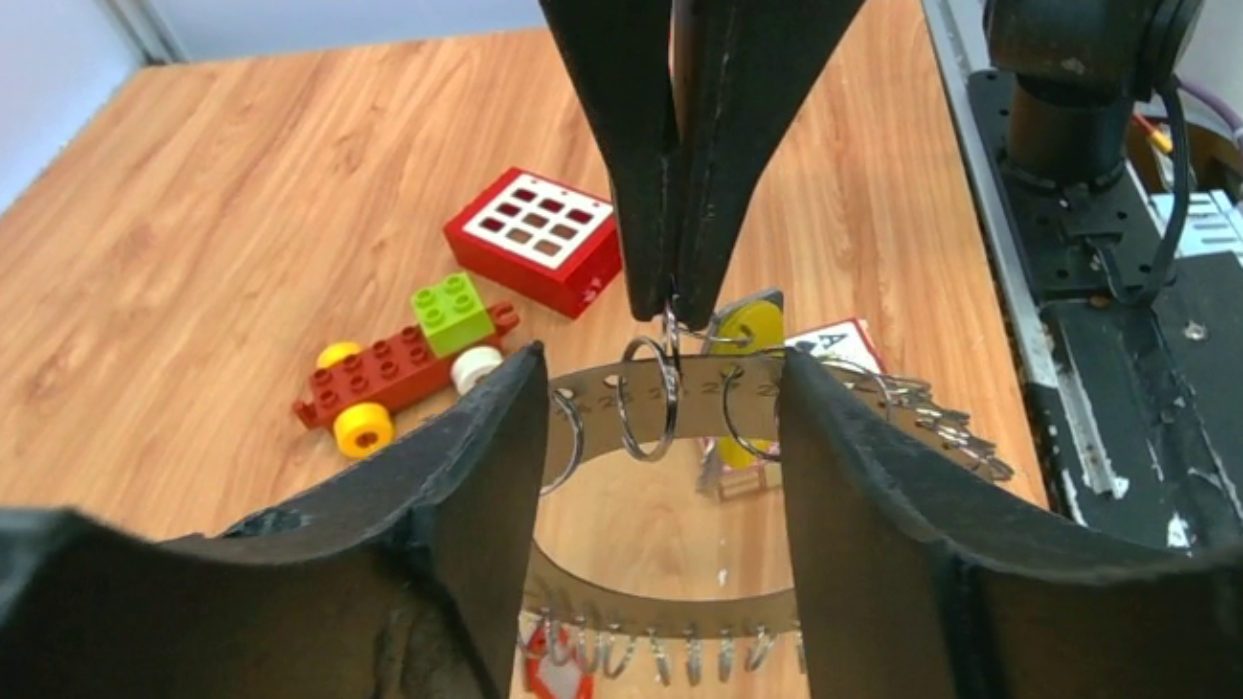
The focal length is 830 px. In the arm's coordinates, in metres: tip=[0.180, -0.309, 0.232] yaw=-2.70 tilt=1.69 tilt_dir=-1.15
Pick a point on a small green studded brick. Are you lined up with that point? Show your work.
Small green studded brick: at (451, 313)
Going straight down, the gripper lands at: (664, 364)
Error right in the picture ~ -0.146 m
Error up in the picture ~ 0.190 m
Picture right, in the arm's axes = (cos(yaw), sin(yaw)) = (cos(-2.70), sin(-2.70)) = (-0.904, -0.427)
Picture up, in the arm's axes = (-sin(yaw), cos(yaw)) = (0.427, -0.904)
Move = error right * picture right + error up * picture up = -0.146 * (-0.904, -0.427) + 0.190 * (0.427, -0.904) = (0.213, -0.109) m
Goal = tip + move = (0.180, -0.309) + (0.213, -0.109) = (0.393, -0.418) m
Distance to move = sqrt(0.213**2 + (-0.109)**2) = 0.239 m
Lined up (within 0.02 m)? 0.239 >= 0.02, so no
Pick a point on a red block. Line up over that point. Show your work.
Red block: at (529, 236)
Going straight down, the gripper lands at: (664, 364)
Error right in the picture ~ -0.117 m
Error up in the picture ~ 0.254 m
Picture right, in the arm's axes = (cos(yaw), sin(yaw)) = (cos(-2.70), sin(-2.70)) = (-0.904, -0.427)
Picture up, in the arm's axes = (-sin(yaw), cos(yaw)) = (0.427, -0.904)
Move = error right * picture right + error up * picture up = -0.117 * (-0.904, -0.427) + 0.254 * (0.427, -0.904) = (0.214, -0.180) m
Goal = tip + move = (0.180, -0.309) + (0.214, -0.180) = (0.394, -0.489) m
Distance to move = sqrt(0.214**2 + (-0.180)**2) = 0.280 m
Lined up before the move (within 0.02 m)? 0.280 >= 0.02, so no
